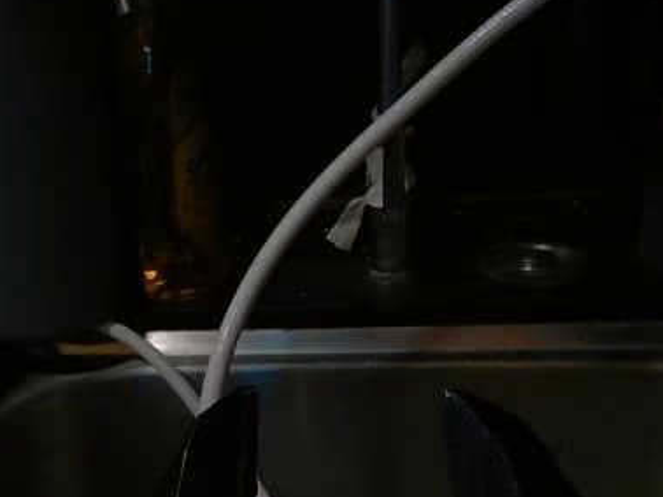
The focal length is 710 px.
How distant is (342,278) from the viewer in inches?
20.09

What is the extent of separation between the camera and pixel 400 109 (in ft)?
1.198

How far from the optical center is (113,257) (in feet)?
1.487

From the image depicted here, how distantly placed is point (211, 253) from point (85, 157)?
112 mm

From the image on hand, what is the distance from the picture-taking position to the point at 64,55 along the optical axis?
1.310ft

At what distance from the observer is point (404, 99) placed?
36.5 centimetres

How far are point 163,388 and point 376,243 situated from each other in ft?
0.568

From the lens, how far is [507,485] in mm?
82

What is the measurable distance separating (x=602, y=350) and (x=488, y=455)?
379 mm

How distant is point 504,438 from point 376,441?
14.31 inches

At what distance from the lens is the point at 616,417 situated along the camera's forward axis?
433mm

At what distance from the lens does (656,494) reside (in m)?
0.438

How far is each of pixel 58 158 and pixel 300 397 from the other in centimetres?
20.5

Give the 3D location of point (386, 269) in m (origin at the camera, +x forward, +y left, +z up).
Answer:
(0.497, -0.038, -0.015)

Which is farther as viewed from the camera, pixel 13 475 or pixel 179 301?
pixel 179 301

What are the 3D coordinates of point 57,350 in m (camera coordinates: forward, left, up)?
(0.452, 0.181, -0.067)

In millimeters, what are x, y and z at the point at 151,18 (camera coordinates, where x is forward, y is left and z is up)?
(435, 110, 140)

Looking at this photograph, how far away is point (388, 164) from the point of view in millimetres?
449

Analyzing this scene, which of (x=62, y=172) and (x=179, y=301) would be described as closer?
(x=62, y=172)

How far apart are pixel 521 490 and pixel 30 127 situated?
1.254ft
